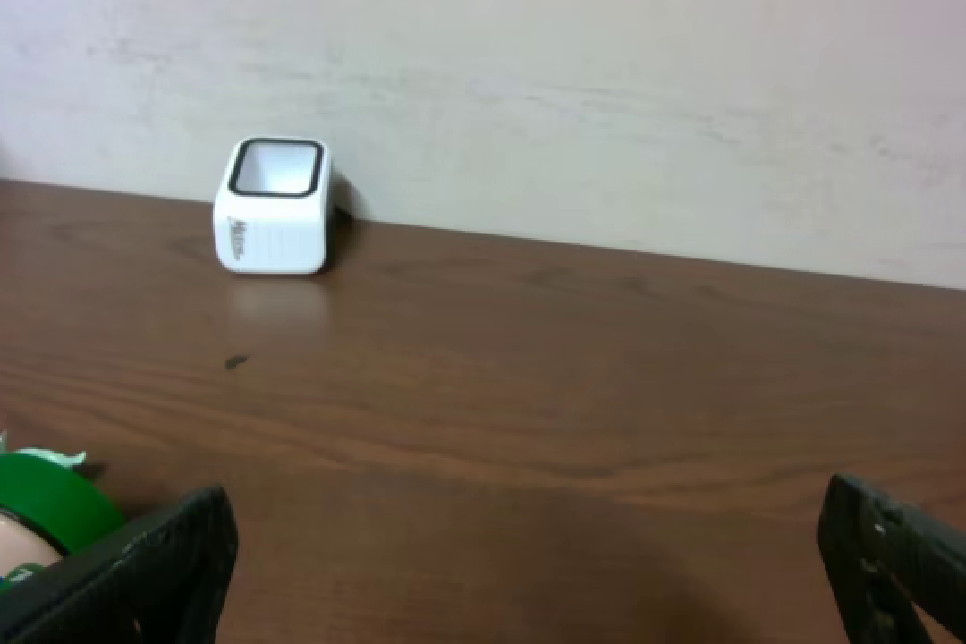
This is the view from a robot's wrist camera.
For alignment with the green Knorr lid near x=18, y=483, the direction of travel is left.
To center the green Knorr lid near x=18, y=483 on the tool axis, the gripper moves 0.185 m left and 0.073 m down.
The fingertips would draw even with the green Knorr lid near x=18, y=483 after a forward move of 0.095 m.
